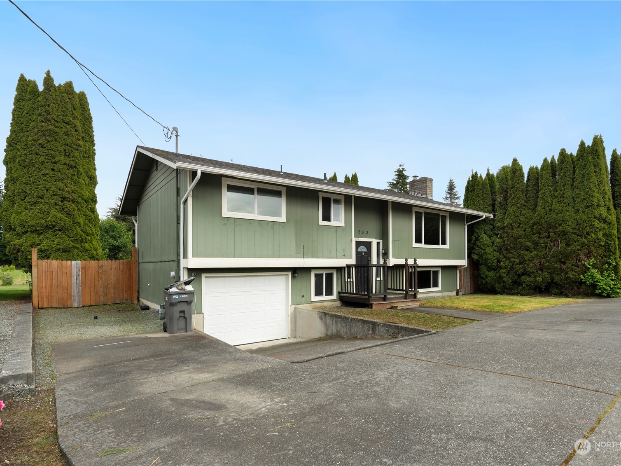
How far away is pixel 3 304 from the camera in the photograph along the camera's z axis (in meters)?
12.2

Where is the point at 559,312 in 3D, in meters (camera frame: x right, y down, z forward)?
(6.87, 2.20, 9.80)

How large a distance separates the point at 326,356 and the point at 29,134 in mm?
15359

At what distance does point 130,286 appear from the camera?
45.2ft

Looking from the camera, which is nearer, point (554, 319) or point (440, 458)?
point (440, 458)

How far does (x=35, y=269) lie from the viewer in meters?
11.7

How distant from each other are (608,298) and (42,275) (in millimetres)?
20314

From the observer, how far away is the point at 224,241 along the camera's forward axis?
9.39 m

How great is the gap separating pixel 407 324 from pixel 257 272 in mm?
4478

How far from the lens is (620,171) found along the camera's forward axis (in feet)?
46.6

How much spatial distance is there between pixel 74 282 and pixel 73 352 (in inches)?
298

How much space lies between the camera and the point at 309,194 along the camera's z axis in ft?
37.0

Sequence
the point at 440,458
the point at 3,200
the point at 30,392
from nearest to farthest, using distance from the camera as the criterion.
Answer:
the point at 440,458, the point at 30,392, the point at 3,200

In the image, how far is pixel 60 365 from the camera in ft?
17.7

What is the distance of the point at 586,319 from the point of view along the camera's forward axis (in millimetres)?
8402

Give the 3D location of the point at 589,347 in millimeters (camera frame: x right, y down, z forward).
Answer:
(4500, 1845, 5744)

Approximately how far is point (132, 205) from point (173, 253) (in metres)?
6.88

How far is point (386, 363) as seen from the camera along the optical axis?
16.8 ft

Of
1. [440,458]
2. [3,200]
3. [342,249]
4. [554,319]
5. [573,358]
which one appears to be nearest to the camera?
[440,458]

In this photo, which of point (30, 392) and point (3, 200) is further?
point (3, 200)

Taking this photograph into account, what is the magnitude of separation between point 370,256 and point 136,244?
10.1m

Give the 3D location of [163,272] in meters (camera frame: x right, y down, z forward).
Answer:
(-4.56, 1.22, 10.88)
